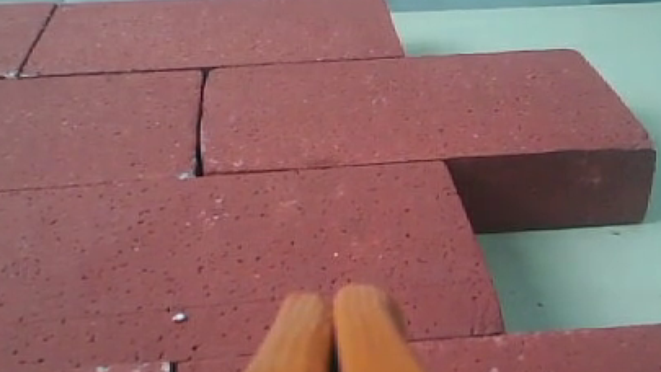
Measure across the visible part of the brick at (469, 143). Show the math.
Actual size ≈ 22.9 cm
Endpoints: (203, 158), (647, 134)
Size in the image = sqrt((647 - 203)^2 + (158 - 134)^2) = 445 px
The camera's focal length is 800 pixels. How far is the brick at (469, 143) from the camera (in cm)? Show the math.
Distance from the camera = focal length * actual size / size in the image = 800 * 22.9 / 445 = 41.2 cm
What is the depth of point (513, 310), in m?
0.382
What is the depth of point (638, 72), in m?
0.585
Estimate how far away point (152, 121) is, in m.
0.437
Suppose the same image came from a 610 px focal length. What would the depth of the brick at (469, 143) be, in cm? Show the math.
Distance from the camera = focal length * actual size / size in the image = 610 * 22.9 / 445 = 31.4 cm
